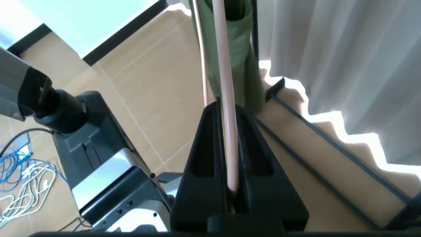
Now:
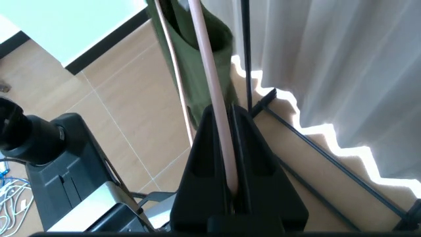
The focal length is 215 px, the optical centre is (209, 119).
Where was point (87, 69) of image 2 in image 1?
[103, 60]
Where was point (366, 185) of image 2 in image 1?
[372, 172]
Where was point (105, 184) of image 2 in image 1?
[122, 150]
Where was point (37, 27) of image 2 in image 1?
[58, 19]
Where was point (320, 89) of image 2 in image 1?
[327, 77]
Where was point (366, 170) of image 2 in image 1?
[372, 156]
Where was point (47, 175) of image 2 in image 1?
[72, 143]
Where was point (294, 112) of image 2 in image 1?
[302, 101]
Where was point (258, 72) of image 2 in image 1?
[266, 62]
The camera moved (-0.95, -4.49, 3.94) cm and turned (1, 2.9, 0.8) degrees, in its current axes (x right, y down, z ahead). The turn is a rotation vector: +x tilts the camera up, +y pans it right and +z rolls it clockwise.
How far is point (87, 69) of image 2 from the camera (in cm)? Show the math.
In image 1: (103, 60)
Lens distortion: small
With the camera's turn undone = (103, 60) rotated by (-1, -2.9, -0.8) degrees = (89, 64)
Disparity in y = 64 - 69 = -5 px, too small to triangulate
Depth ~ 159.3 cm
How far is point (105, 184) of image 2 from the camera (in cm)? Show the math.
In image 1: (122, 150)
Lens distortion: small
With the camera's turn undone = (122, 150) rotated by (-1, -2.9, -0.8) degrees = (109, 156)
Disparity in y = 156 - 184 = -28 px
Pixels from centre = 156 - 119 = 37 px
Depth = (focal length * move down - pixels from centre * move ahead) / disparity = (215 * (-4.49) - 37 * 3.94) / (-28) = (-965.35 - 145.78) / (-28) = -1111.13 / (-28) = 39.7 cm
